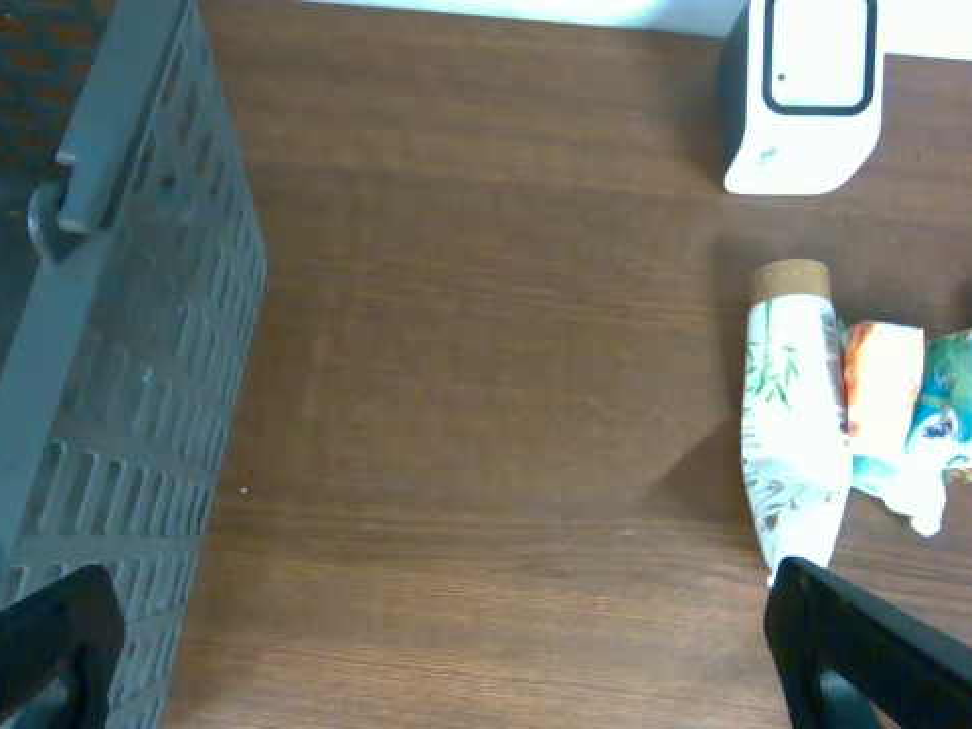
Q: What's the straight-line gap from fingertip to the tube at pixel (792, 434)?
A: Roughly 367 mm.
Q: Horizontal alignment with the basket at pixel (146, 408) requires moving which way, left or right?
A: It's left for the basket at pixel (146, 408).
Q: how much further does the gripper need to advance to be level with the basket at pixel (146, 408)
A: About 151 mm.
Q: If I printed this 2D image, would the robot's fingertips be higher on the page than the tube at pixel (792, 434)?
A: No.
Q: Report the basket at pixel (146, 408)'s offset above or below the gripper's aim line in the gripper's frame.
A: Move 55 mm down.
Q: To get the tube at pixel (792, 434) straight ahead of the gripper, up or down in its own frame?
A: It's down in the gripper's frame.
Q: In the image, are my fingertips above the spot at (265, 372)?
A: No.
